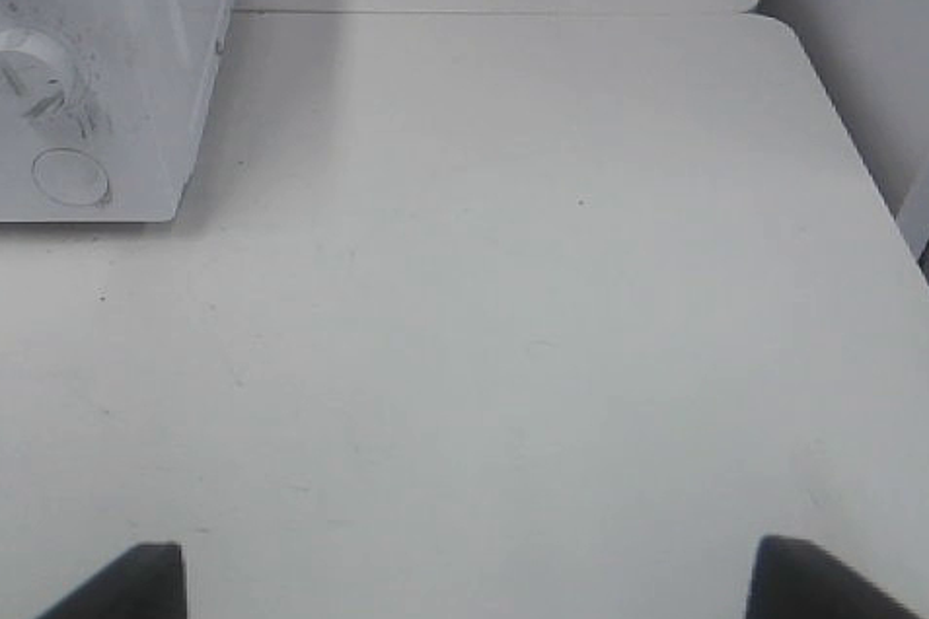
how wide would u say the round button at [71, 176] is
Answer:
about 0.036 meters
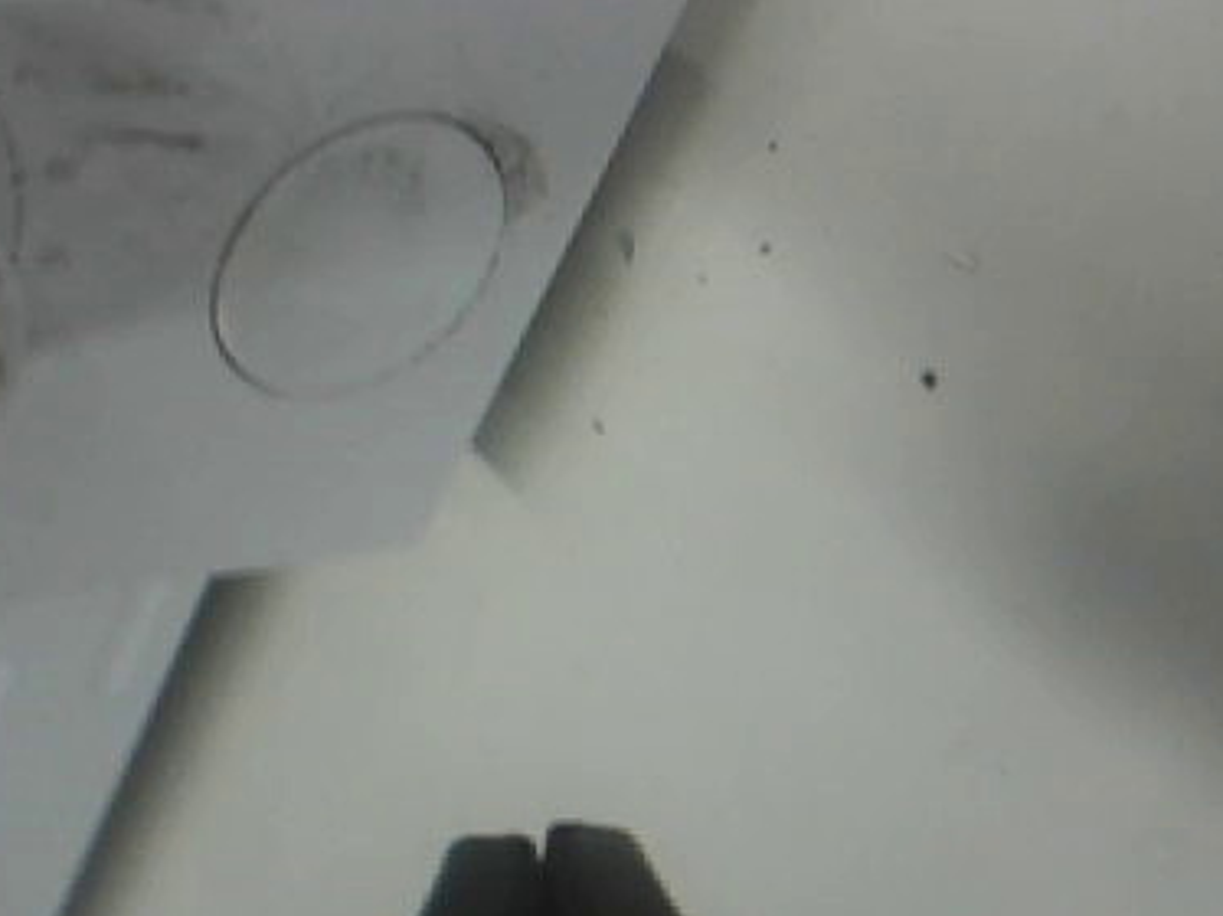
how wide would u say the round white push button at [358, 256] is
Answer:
about 0.034 meters
